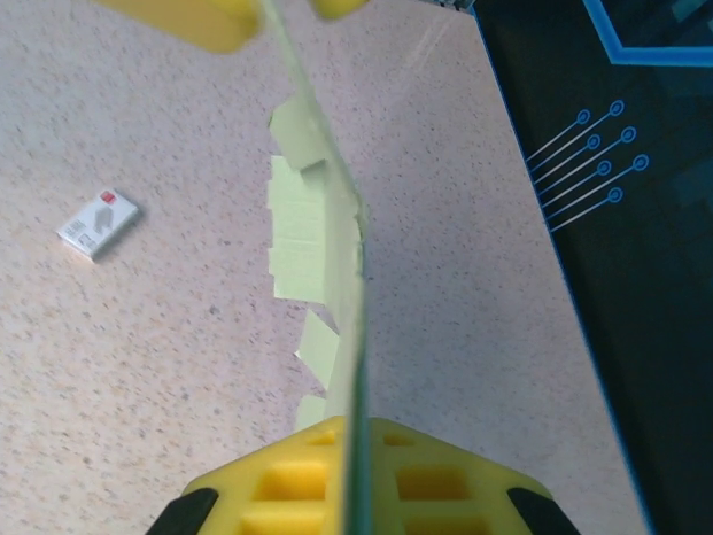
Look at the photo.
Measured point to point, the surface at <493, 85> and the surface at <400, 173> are twenty-six centimetres apart.
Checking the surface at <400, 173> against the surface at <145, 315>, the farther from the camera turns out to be the surface at <400, 173>.
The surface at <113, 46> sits forty-three centimetres from the camera.
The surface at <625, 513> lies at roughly forty-six centimetres from the camera.
